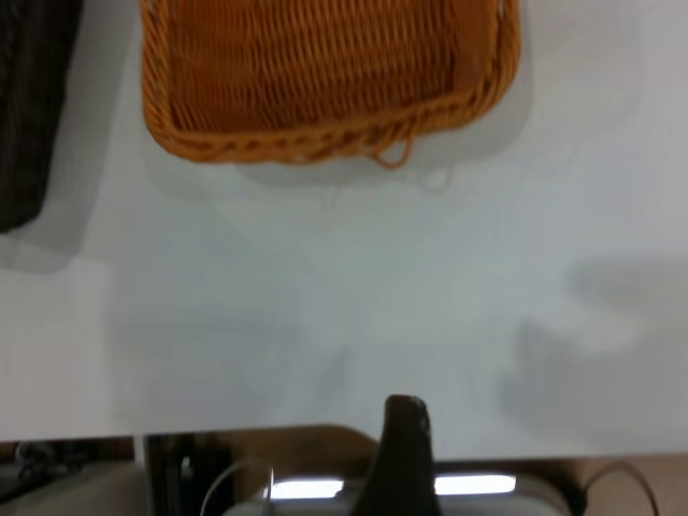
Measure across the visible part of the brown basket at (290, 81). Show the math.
Physical size ≈ 18.8 cm
Opposite edges: (143, 83), (510, 83)
Size in the image = 510 - 143 = 367 px
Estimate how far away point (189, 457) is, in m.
1.21
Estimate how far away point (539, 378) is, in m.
0.37
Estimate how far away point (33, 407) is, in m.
0.47
